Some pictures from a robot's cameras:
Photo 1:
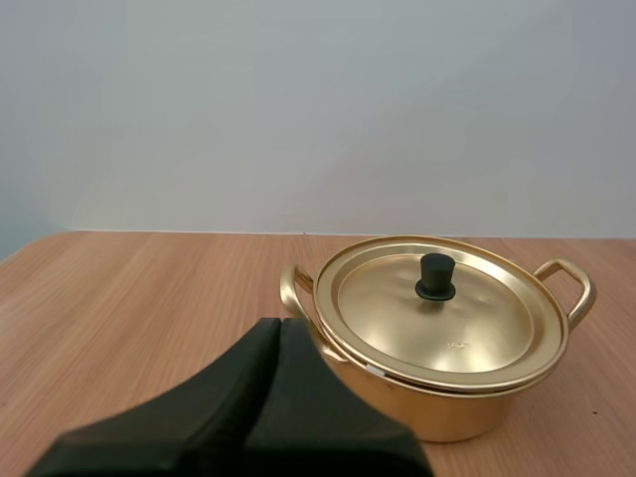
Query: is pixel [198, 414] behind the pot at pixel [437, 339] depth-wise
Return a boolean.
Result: False
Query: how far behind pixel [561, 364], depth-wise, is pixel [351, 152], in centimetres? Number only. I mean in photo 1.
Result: 14.4
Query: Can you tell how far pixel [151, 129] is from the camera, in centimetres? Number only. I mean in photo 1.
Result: 44.4
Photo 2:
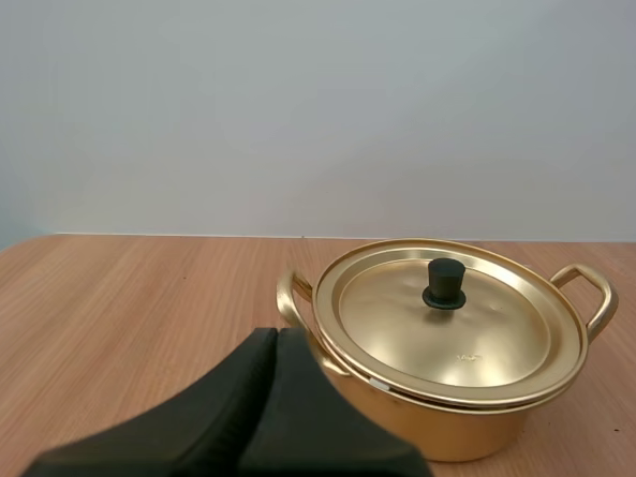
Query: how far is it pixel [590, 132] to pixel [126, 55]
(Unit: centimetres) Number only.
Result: 49.2
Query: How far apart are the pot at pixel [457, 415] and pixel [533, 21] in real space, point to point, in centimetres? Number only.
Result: 38.0
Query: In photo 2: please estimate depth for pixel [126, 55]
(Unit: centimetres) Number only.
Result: 41.4
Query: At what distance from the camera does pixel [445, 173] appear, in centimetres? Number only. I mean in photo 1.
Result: 47.3
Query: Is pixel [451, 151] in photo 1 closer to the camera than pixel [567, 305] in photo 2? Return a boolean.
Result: False
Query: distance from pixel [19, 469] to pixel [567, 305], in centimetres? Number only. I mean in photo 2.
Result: 34.9
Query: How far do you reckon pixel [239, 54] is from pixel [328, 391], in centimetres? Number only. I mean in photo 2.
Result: 40.2
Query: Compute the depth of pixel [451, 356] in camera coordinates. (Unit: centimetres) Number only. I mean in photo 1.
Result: 22.5
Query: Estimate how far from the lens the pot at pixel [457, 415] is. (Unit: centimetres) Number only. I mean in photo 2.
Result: 20.5
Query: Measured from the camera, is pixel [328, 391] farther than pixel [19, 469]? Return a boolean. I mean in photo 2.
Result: False
